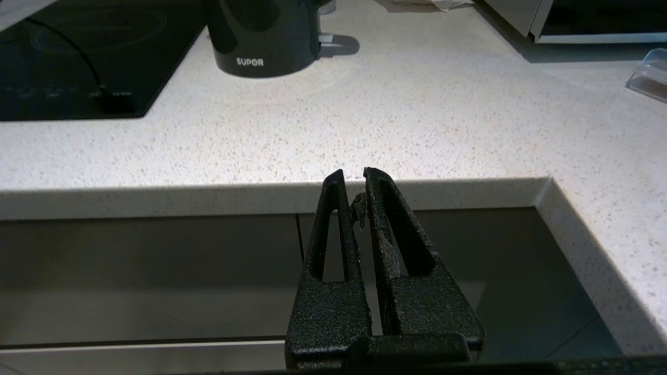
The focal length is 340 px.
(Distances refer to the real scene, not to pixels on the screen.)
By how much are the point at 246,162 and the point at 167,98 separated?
0.516 feet

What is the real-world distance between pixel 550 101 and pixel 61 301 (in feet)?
2.238

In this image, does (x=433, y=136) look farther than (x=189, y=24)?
No

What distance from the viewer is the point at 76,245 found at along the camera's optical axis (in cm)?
37.0

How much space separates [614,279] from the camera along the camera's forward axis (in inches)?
8.76

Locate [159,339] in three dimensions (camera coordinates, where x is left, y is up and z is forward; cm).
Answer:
(31.4, -26.7, 59.0)

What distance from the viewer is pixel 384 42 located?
1.611 feet

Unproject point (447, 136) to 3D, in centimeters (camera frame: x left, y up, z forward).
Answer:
(-10.8, 5.2, 32.7)

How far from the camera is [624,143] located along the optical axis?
12.48 inches

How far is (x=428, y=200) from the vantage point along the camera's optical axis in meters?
0.300

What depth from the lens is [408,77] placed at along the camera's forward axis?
16.27 inches

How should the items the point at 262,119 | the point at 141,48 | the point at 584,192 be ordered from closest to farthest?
the point at 584,192 < the point at 262,119 < the point at 141,48

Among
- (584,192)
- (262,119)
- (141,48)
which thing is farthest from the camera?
(141,48)

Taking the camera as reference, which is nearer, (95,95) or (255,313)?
(95,95)

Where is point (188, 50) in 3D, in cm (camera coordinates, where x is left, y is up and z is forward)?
(20.9, 19.6, 46.9)

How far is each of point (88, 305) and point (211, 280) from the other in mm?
201

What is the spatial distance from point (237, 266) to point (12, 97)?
12.40 inches

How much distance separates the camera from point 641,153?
12.07 inches

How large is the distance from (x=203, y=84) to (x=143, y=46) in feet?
0.482

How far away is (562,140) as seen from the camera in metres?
0.322

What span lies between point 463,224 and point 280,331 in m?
0.385

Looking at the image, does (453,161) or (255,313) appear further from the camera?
(255,313)

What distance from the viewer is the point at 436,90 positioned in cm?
39.2
